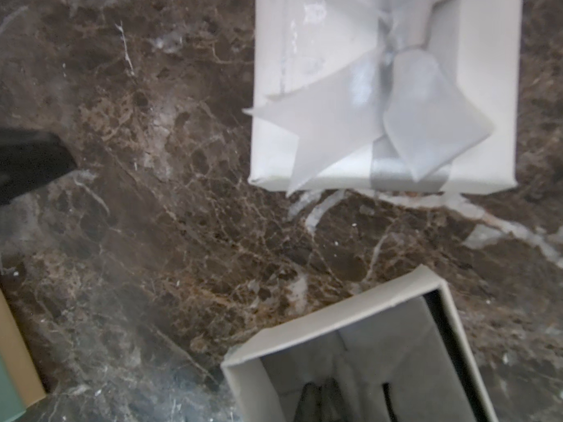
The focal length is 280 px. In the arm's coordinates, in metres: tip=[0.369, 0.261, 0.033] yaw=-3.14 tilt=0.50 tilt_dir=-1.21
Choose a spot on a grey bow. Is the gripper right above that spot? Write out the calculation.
Grey bow: pixel (393, 98)
Going straight down, the gripper lands at: (330, 368)
Offset right in the picture: about 0.022 m
Offset up in the picture: about 0.083 m
Picture right, in the arm's axes = (cos(yaw), sin(yaw)) = (cos(-3.14), sin(-3.14)) = (-1.000, -0.002)
Picture up, in the arm's axes = (-sin(yaw), cos(yaw)) = (0.002, -1.000)
Move = offset right * picture right + offset up * picture up = 0.022 * (-1.000, -0.002) + 0.083 * (0.002, -1.000) = (-0.022, -0.083) m
Goal = tip + move = (0.369, 0.261) + (-0.022, -0.083) = (0.347, 0.178) m
Length of the move = sqrt((-0.022)^2 + (-0.083)^2) = 0.086 m
Lined up (within 0.02 m)? 0.086 >= 0.02, so no
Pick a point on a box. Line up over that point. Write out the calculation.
Box: pixel (314, 36)
Going straight down, the gripper lands at: (330, 368)
Offset right in the picture: about 0.001 m
Offset up in the picture: about 0.102 m
Picture right, in the arm's axes = (cos(yaw), sin(yaw)) = (cos(-3.14), sin(-3.14)) = (-1.000, -0.002)
Picture up, in the arm's axes = (-sin(yaw), cos(yaw)) = (0.002, -1.000)
Move = offset right * picture right + offset up * picture up = 0.001 * (-1.000, -0.002) + 0.102 * (0.002, -1.000) = (-0.001, -0.102) m
Goal = tip + move = (0.369, 0.261) + (-0.001, -0.102) = (0.368, 0.159) m
Length of the move = sqrt((-0.001)^2 + (-0.102)^2) = 0.102 m
Already lined up (within 0.02 m)? 0.102 >= 0.02, so no
